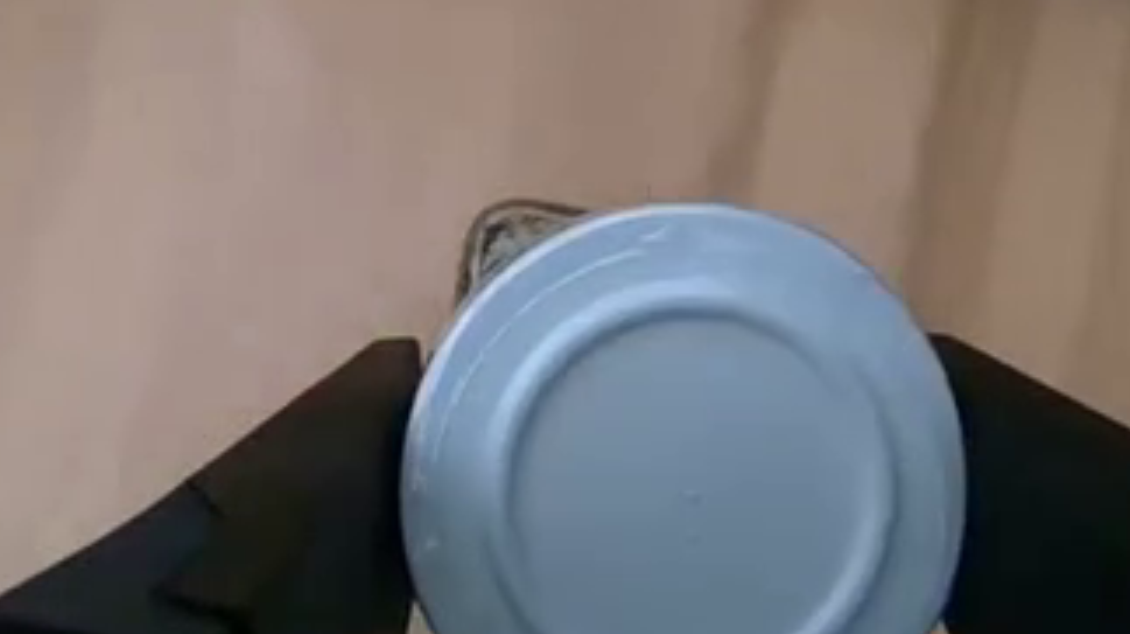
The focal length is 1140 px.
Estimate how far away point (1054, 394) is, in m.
0.090
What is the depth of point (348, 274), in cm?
25.4
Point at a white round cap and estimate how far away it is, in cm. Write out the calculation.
Pixel: (683, 481)
Endpoints: (404, 492), (963, 492)
Apparent size = 963 - 404 = 559 px
Real size: about 4.4 cm
Distance = focal length * real size / apparent size = 1140 * 4.4 / 559 = 9.0 cm
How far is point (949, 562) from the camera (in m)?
0.088
